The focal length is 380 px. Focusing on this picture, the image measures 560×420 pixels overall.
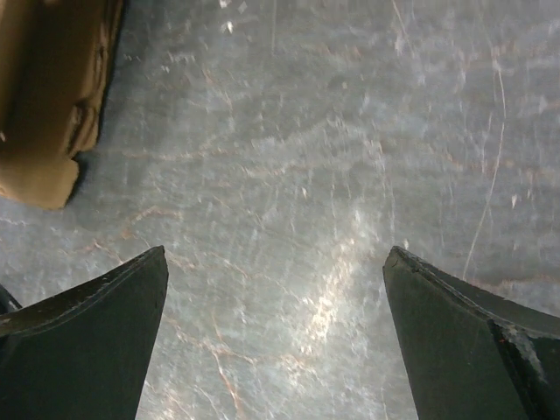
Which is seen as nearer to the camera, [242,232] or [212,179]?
[242,232]

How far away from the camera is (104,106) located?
380 mm

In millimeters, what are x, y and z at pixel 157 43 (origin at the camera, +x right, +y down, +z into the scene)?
(-113, -155, 349)

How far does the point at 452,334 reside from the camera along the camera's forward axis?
91mm

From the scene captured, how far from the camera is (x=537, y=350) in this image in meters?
0.06

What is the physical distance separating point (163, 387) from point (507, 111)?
29.7 centimetres

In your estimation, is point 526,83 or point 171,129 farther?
point 171,129

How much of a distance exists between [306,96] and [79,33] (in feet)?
0.82

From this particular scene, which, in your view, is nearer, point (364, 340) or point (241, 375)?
point (364, 340)

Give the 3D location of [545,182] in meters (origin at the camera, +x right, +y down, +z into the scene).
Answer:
(0.129, -0.013, 0.183)

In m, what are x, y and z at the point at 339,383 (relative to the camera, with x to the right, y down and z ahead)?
(0.035, 0.102, 0.221)

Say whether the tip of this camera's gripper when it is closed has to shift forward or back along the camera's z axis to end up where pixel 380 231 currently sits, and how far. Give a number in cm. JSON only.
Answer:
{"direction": "forward", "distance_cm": 7.2}

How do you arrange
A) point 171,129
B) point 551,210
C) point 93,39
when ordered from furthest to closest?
point 93,39 → point 171,129 → point 551,210

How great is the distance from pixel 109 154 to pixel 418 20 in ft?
0.95

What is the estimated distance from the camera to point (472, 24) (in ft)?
0.69

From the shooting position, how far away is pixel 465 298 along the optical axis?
0.299 ft

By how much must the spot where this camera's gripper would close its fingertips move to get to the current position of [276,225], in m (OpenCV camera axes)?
(0.000, -0.007, 0.108)

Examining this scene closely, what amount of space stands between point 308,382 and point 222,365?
0.07 metres

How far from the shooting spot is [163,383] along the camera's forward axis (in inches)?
11.45

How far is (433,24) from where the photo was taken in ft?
0.72

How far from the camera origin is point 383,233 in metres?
0.22

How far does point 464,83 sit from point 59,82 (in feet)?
1.18

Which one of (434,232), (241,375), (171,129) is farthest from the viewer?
(171,129)

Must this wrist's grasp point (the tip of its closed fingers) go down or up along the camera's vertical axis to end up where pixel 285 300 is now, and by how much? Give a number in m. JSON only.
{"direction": "down", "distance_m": 0.042}

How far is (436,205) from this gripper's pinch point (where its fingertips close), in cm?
10.7

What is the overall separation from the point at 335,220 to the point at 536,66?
0.13 meters

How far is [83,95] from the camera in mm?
364
